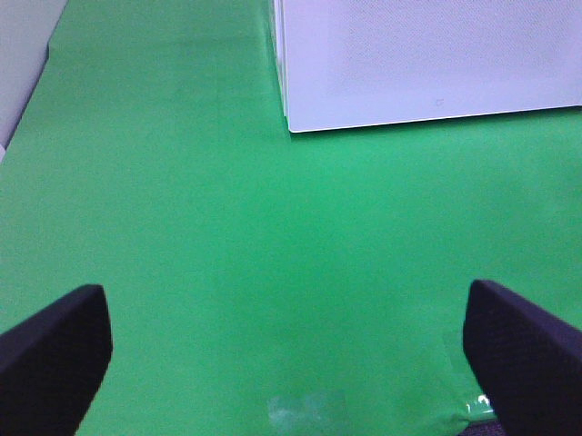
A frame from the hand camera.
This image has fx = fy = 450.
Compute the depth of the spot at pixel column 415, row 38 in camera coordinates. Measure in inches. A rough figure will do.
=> approx. 18 in
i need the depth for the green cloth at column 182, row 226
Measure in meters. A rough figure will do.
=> approx. 0.47 m
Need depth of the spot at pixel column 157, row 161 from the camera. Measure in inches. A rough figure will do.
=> approx. 21 in
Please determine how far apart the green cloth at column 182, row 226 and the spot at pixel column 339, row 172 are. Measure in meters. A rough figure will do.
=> approx. 0.18 m
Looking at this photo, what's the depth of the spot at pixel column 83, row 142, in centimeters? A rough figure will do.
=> approx. 56 cm
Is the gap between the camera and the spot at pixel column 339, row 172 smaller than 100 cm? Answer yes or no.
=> yes
